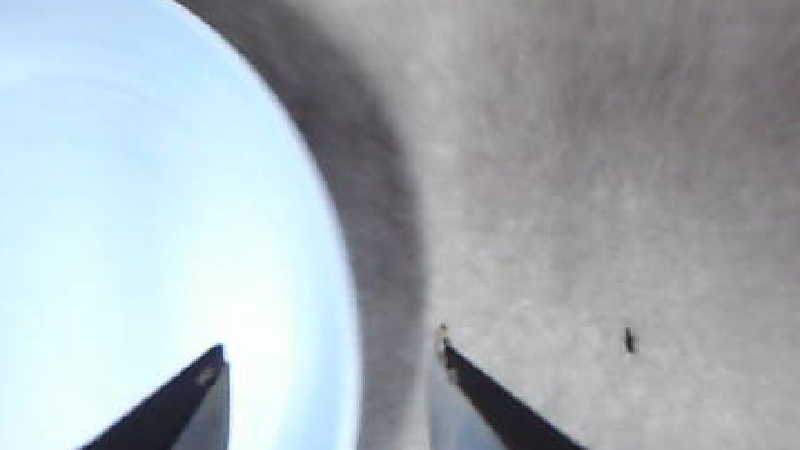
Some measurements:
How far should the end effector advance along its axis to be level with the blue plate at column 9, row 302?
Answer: Approx. 11.4 cm.
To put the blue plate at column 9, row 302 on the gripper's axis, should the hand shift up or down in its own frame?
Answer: Down.
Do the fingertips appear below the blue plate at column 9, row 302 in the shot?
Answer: Yes.
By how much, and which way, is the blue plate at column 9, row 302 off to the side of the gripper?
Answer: Left 9.6 cm.
